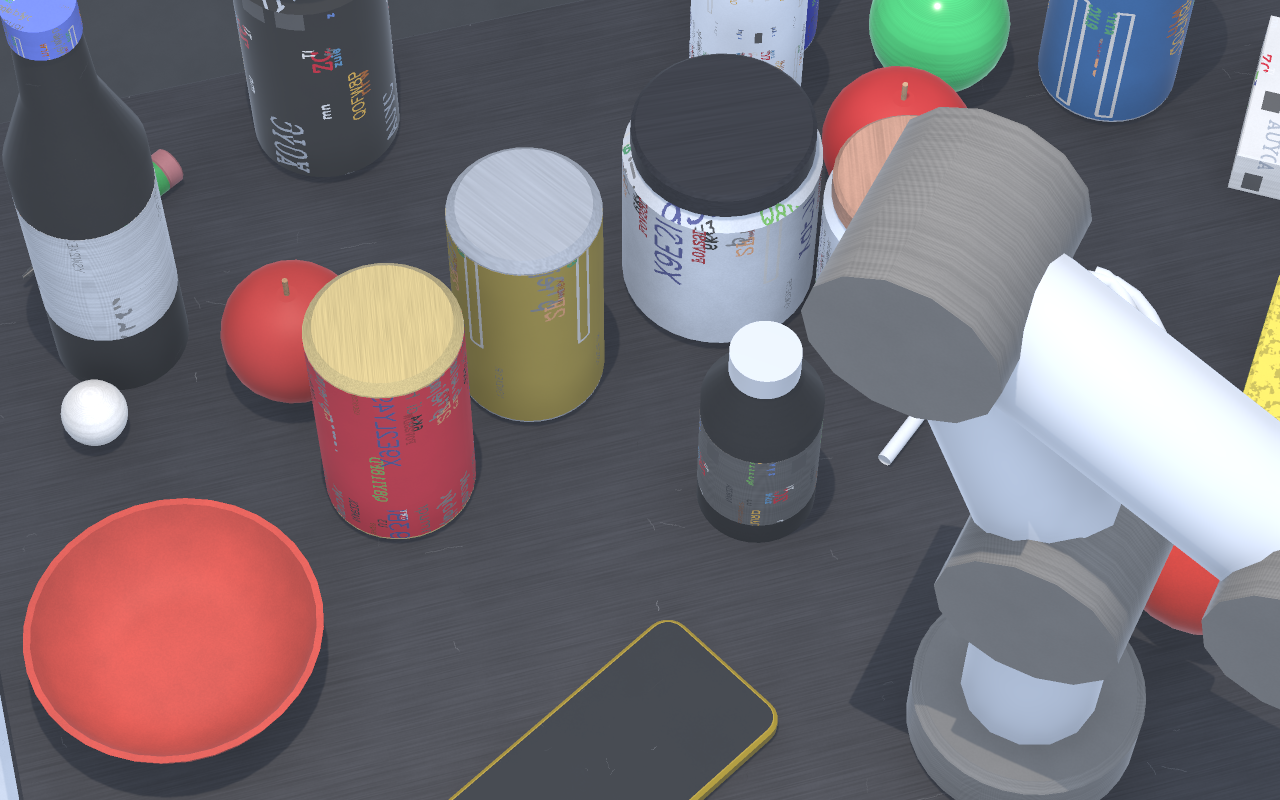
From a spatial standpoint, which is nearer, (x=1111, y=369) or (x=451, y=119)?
(x=1111, y=369)

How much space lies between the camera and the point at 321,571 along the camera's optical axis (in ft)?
4.16

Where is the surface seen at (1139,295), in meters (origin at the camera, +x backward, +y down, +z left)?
(-1.341, -0.048, -0.228)

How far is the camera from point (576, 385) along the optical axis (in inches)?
50.93

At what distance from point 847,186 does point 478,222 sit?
16.0 cm

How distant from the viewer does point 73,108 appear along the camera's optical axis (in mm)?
1173

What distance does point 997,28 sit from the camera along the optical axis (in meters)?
1.37

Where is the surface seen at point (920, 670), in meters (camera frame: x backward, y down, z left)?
(-1.205, 0.111, -0.115)

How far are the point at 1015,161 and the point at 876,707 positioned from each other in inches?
12.96

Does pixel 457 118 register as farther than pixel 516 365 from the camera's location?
Yes

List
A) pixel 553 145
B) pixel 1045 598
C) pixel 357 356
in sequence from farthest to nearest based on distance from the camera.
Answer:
pixel 553 145, pixel 357 356, pixel 1045 598

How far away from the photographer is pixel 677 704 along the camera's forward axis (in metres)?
1.23

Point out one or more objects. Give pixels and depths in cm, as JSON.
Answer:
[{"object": "ball", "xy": [94, 412], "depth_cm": 128.0}]

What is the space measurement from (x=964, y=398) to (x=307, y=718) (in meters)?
0.37

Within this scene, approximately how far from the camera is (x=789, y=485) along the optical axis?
48.89 inches

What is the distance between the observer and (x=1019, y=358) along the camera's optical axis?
3.213 feet

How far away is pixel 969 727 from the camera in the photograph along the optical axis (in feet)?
3.90

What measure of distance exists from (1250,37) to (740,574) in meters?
0.39
